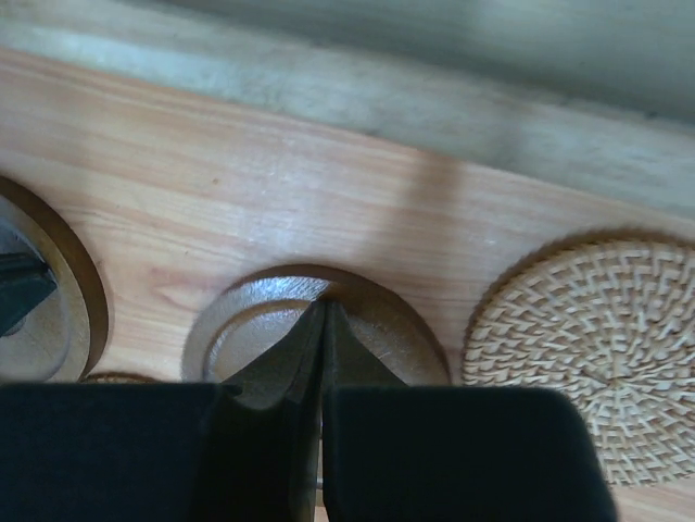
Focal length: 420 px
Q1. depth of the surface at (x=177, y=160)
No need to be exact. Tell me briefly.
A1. It's 15 cm away.

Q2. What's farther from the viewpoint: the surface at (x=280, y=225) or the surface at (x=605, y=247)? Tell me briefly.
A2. Farther: the surface at (x=280, y=225)

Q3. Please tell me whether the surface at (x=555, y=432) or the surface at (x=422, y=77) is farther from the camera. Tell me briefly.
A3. I'd go with the surface at (x=422, y=77).

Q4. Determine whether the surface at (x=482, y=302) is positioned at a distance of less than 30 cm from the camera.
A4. Yes.

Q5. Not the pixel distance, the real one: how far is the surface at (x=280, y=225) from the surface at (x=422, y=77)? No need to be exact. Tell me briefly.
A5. That's roughly 9 cm.

